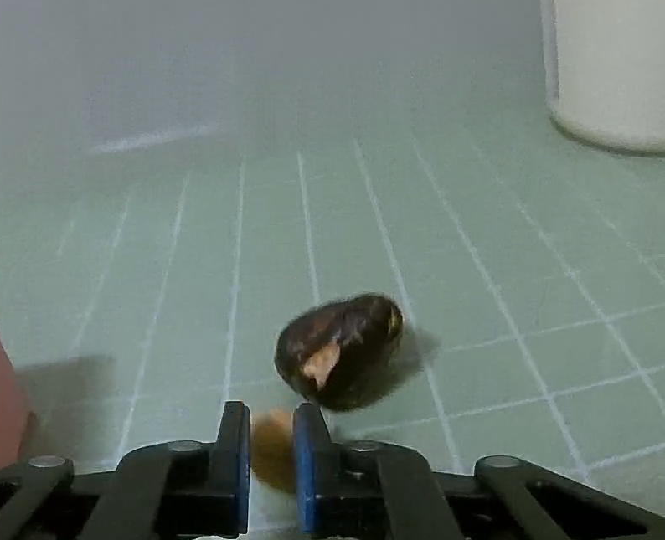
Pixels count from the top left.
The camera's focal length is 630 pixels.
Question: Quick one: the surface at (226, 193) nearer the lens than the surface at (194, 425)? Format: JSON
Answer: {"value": false}

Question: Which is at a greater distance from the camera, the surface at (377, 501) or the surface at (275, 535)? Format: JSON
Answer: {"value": "surface at (275, 535)"}

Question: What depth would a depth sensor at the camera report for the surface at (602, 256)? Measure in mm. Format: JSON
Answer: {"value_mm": 267}

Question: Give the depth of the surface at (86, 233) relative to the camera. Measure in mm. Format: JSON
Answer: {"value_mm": 370}

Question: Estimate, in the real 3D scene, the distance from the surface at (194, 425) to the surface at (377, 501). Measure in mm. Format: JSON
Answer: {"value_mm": 135}

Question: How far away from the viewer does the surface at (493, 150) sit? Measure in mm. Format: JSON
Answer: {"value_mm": 385}

